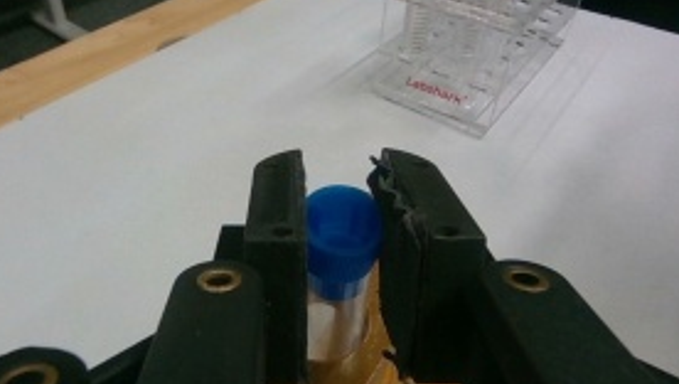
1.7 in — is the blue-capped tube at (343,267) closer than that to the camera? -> Nope.
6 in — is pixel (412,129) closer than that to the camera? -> Nope.
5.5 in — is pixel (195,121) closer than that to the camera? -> Nope.
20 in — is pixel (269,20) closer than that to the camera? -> Yep.
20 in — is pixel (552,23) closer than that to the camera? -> Yep.
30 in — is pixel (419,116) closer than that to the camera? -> Yep.
